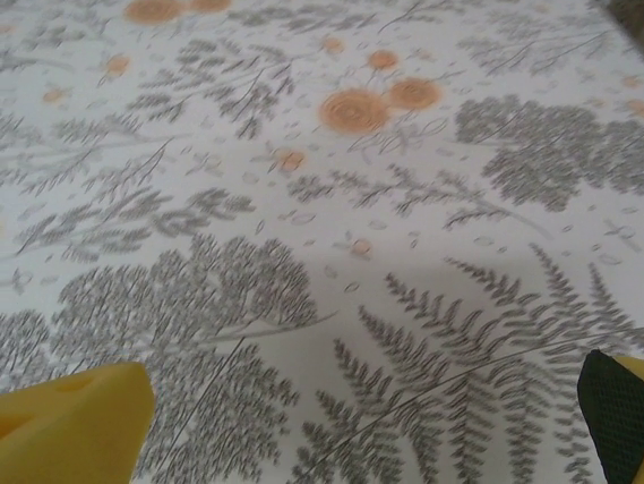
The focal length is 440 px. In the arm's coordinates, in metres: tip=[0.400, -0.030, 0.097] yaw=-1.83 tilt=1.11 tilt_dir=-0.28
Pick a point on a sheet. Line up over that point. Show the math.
Sheet: pixel (363, 205)
Where the gripper would land: (362, 452)
Gap right in the picture ≈ 0.002 m
Gap up in the picture ≈ 0.111 m
Picture right, in the arm's axes = (cos(yaw), sin(yaw)) = (cos(-1.83), sin(-1.83)) = (-0.256, -0.967)
Picture up, in the arm's axes = (-sin(yaw), cos(yaw)) = (0.967, -0.256)
Move = gap right × picture right + gap up × picture up = 0.002 × (-0.256, -0.967) + 0.111 × (0.967, -0.256) = (0.107, -0.030) m
Goal = tip + move = (0.400, -0.030) + (0.107, -0.030) = (0.507, -0.060) m
Distance to move = √(0.107² + (-0.030)²) = 0.111 m
Lined up to begin with (within 0.02 m)? 0.111 ≥ 0.02, so no
